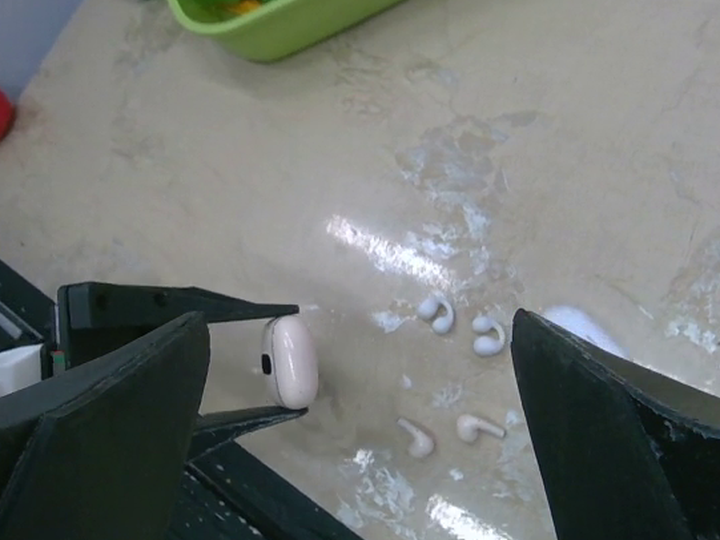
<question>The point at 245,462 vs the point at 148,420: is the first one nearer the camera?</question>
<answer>No</answer>
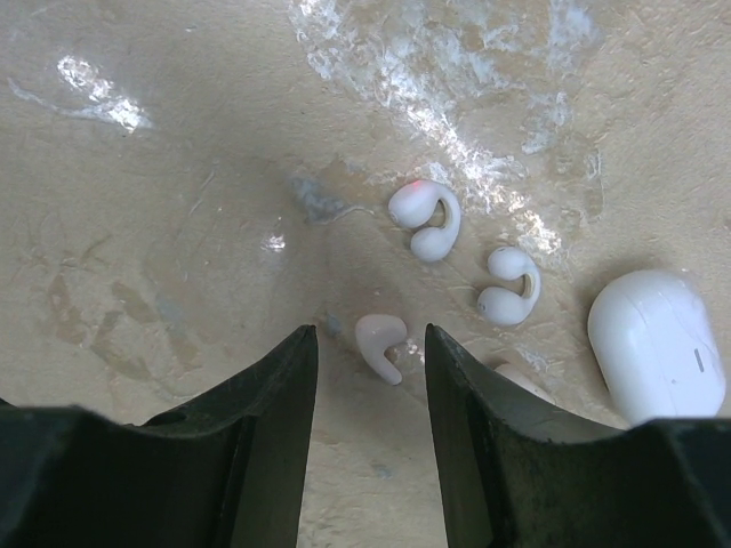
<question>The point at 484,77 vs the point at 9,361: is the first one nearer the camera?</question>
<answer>Yes</answer>
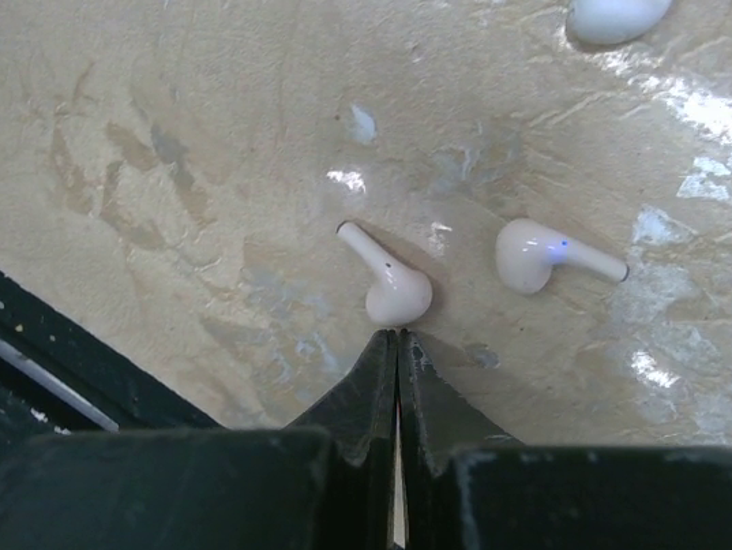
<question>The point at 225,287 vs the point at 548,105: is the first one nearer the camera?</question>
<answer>No</answer>
